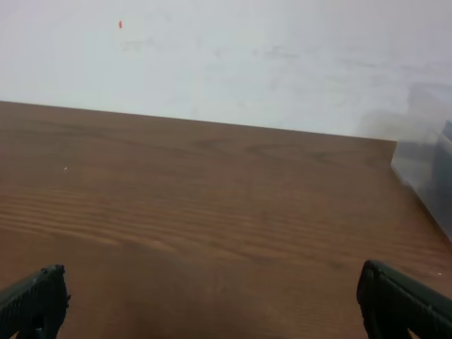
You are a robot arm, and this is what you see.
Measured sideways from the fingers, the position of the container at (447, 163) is 0.313 m right.
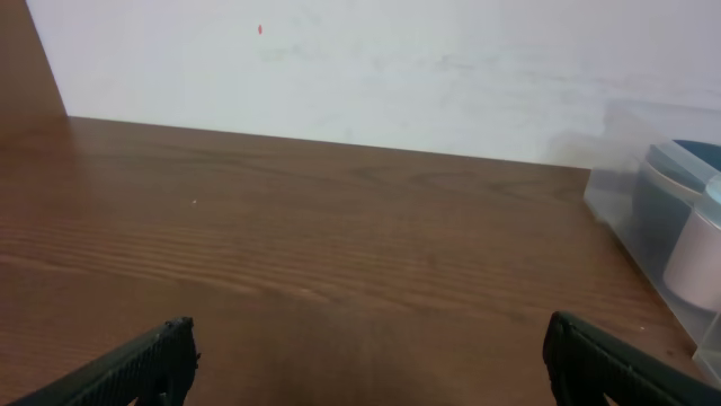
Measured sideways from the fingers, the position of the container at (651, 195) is 0.313 m right.
